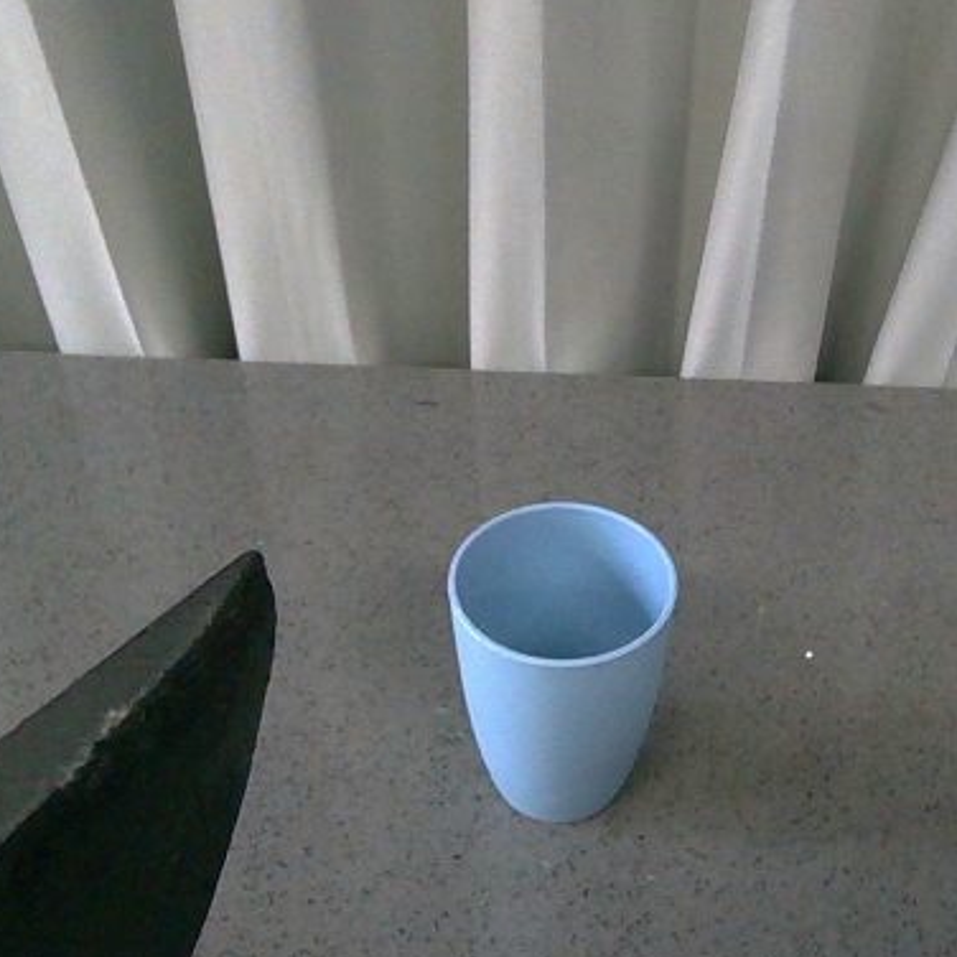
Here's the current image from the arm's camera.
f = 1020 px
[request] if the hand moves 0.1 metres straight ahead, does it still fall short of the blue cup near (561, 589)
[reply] yep
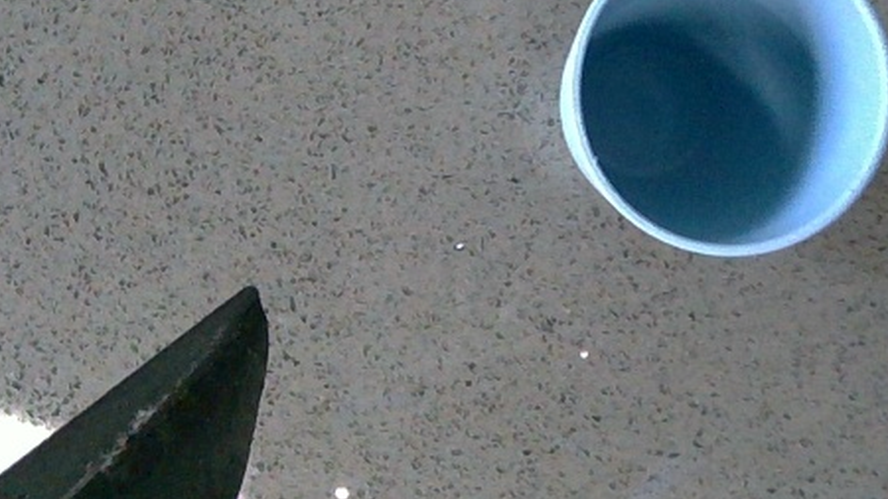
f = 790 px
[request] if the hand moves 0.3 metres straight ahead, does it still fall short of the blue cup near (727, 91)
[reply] nope
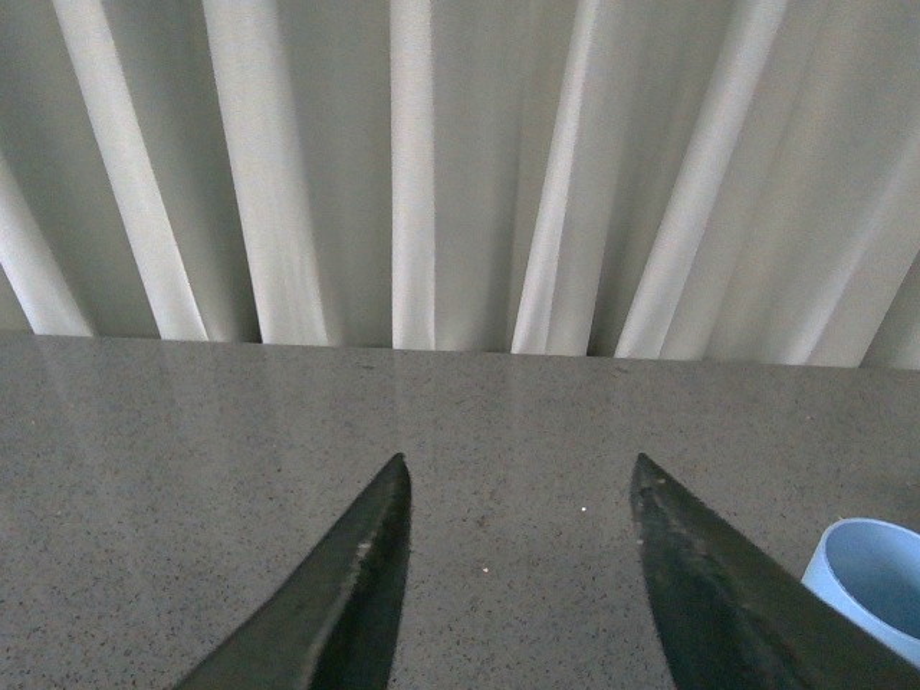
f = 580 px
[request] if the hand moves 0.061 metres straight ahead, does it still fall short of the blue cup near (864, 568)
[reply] yep
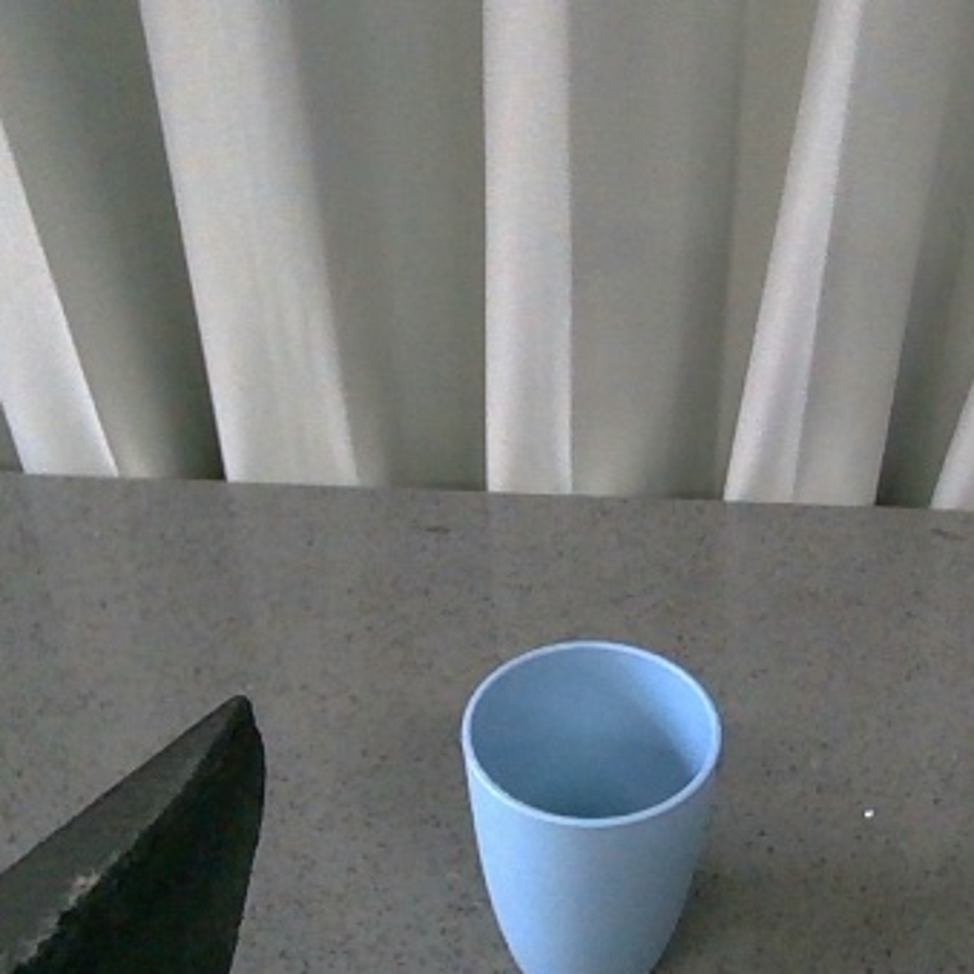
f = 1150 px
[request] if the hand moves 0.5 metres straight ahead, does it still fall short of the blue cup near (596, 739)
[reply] nope
